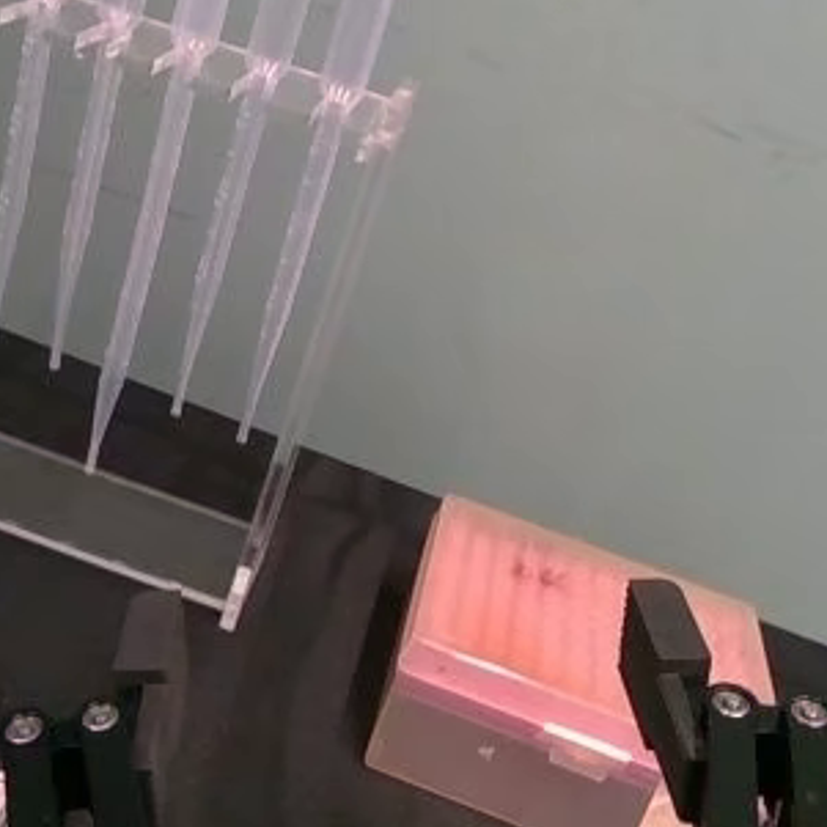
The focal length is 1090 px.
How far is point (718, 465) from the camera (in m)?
0.768
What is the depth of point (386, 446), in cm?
83.2
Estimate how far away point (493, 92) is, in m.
0.696
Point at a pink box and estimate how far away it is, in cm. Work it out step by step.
Location: (548, 647)
Endpoints: (516, 822), (607, 550)
Size in the image = √((607 − 516)² + (822 − 550)²) = 287 px
True size ≈ 9.1 cm
Distance from the camera = focal length × true size / size in the image = 1090 × 9.1 / 287 = 34.6 cm
